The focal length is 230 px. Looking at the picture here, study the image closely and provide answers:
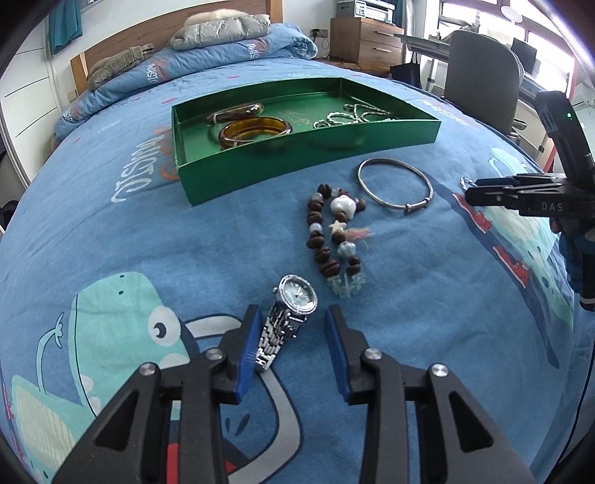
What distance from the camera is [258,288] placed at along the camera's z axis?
0.411ft

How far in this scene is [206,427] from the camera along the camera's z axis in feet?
0.14

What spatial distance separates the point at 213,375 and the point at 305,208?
0.399 ft

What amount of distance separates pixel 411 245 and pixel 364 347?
0.291ft

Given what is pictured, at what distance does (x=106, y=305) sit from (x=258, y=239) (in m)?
0.12

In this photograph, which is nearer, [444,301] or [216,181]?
[444,301]

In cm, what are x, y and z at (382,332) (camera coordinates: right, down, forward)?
(4.8, 4.4, 11.1)

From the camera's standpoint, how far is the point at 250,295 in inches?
4.85

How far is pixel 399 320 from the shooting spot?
0.11 m

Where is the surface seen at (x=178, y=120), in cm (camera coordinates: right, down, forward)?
(-17.2, -19.3, 26.6)

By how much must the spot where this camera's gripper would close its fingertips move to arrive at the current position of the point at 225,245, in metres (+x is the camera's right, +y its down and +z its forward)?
(-0.044, -0.038, 0.010)

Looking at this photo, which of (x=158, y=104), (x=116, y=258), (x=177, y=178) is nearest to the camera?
(x=116, y=258)

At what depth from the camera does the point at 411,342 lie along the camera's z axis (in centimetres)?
10.6

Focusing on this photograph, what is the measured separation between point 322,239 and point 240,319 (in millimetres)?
64

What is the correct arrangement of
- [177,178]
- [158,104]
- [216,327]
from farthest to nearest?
[158,104], [177,178], [216,327]

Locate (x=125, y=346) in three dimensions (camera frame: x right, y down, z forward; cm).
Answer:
(-10.1, 5.7, 10.0)

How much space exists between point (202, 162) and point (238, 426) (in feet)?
0.52

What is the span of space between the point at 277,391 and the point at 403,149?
0.25 meters

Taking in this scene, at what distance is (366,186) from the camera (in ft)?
0.56

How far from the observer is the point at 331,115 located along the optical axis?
0.25m

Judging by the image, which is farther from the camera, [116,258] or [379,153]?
[379,153]

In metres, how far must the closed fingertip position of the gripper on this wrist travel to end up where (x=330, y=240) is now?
0.05

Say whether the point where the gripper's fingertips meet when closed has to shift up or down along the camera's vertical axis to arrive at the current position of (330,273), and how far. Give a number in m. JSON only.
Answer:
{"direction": "up", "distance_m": 0.022}

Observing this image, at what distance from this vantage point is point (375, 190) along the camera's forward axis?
0.552 ft

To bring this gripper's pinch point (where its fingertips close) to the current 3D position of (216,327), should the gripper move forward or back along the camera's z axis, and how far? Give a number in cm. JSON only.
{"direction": "back", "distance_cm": 1.8}

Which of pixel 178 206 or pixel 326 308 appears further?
pixel 178 206

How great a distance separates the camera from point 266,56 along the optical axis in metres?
0.91
